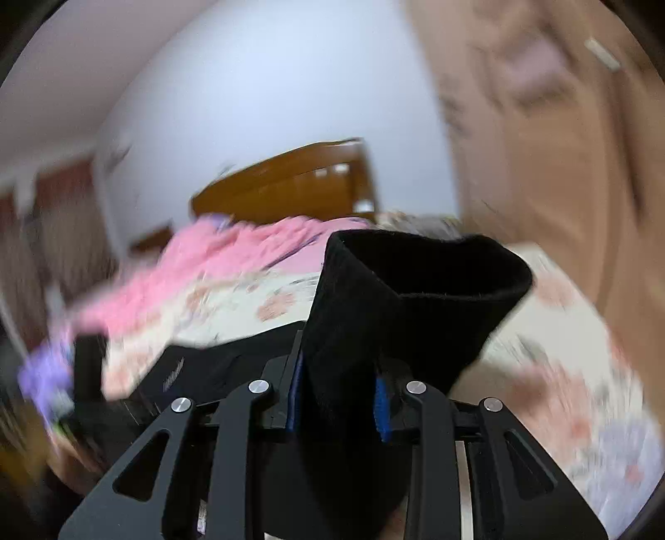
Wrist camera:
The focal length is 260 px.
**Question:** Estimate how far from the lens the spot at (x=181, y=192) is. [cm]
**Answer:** 236.5

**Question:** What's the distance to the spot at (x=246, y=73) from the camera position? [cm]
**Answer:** 161.7

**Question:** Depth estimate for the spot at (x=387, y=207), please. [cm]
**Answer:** 184.0

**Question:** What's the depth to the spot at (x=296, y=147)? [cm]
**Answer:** 183.3

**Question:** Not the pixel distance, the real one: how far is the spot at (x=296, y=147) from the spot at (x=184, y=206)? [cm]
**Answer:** 149.9

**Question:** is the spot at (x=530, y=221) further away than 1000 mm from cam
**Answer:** No.

